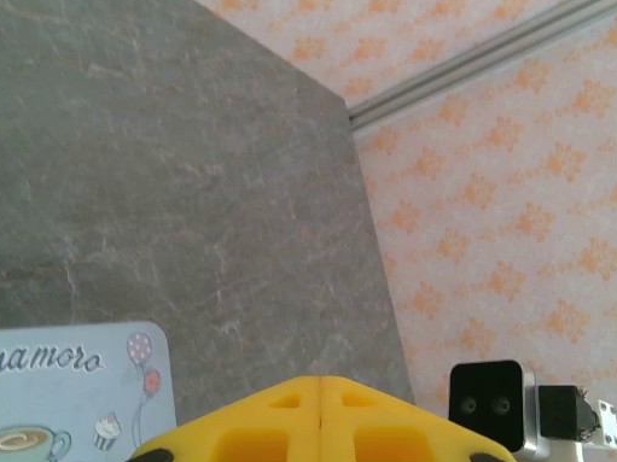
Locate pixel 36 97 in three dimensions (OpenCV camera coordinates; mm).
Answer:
(-194, -96, 337)

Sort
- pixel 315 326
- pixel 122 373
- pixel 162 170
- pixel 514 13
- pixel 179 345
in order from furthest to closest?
pixel 514 13, pixel 315 326, pixel 162 170, pixel 179 345, pixel 122 373

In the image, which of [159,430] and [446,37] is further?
[446,37]

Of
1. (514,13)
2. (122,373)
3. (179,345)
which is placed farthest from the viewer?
(514,13)

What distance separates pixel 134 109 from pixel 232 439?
390 millimetres

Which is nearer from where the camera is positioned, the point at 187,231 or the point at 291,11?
the point at 187,231

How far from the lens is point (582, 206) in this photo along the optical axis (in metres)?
0.639

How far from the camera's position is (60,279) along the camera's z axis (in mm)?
312

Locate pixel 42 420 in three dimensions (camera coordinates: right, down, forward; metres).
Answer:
(-0.116, 0.083, 0.209)

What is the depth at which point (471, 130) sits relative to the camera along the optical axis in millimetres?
741

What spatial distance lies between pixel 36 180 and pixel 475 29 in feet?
2.043

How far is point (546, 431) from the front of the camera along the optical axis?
205mm

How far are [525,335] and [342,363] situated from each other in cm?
28.2

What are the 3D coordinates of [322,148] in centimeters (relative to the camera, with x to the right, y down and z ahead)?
(2.1, -11.9, 68.5)

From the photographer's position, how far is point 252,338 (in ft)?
1.460

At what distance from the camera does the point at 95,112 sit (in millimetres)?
374

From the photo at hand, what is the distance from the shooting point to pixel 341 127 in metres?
0.763

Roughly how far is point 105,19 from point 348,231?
395 millimetres

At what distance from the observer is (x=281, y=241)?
531mm

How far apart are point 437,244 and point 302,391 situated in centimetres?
69.5

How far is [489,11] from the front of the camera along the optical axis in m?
0.654

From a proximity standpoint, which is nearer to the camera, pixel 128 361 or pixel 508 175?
pixel 128 361

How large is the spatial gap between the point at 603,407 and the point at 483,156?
0.559m
